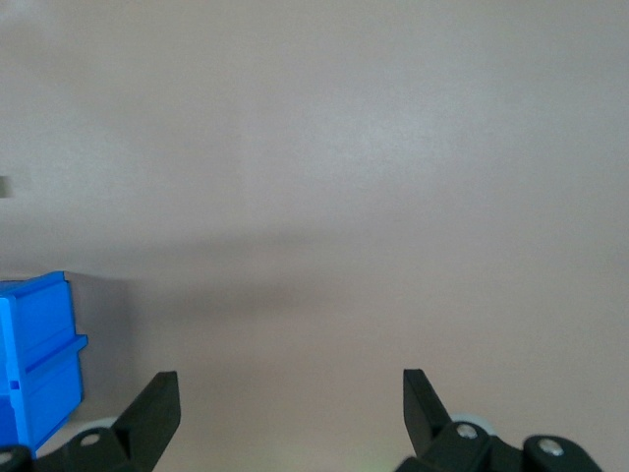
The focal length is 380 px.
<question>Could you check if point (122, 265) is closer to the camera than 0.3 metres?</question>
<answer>No.</answer>
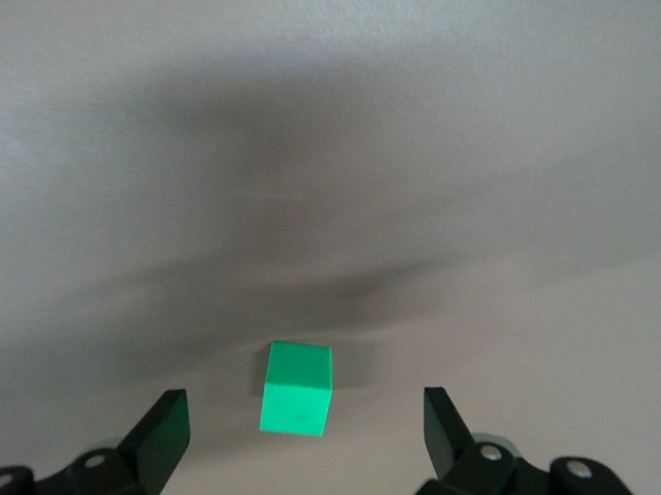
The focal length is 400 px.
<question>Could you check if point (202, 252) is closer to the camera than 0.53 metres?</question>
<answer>Yes.</answer>
